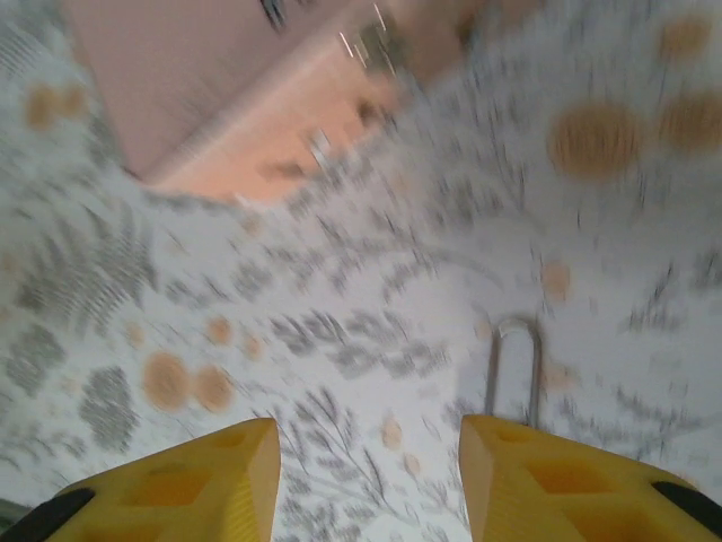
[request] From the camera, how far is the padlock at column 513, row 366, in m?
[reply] 0.215
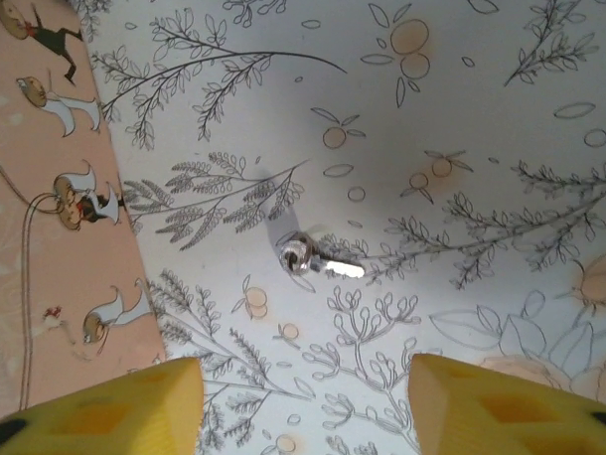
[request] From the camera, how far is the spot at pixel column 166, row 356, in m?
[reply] 0.182
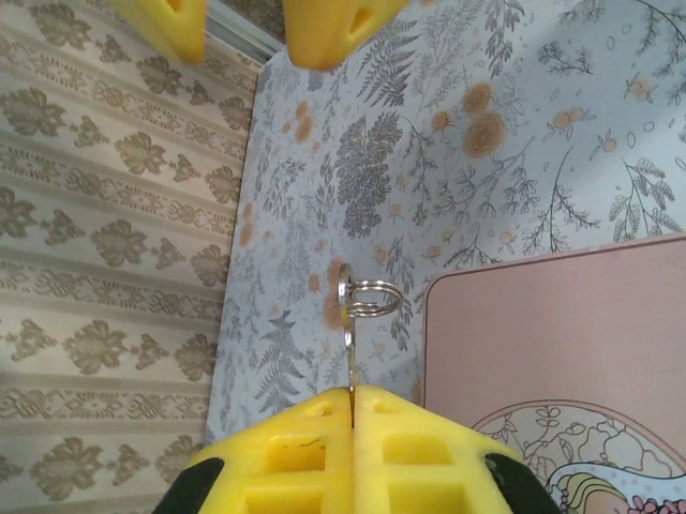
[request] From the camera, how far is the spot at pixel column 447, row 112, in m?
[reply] 0.391
